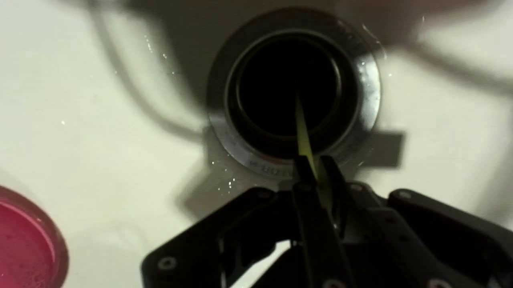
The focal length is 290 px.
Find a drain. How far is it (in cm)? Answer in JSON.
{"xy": [370, 91], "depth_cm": 19.2}
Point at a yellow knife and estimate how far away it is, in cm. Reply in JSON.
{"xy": [303, 138], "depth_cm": 18.4}
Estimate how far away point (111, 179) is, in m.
0.209
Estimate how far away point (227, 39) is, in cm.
17.9
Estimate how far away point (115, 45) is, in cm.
17.8
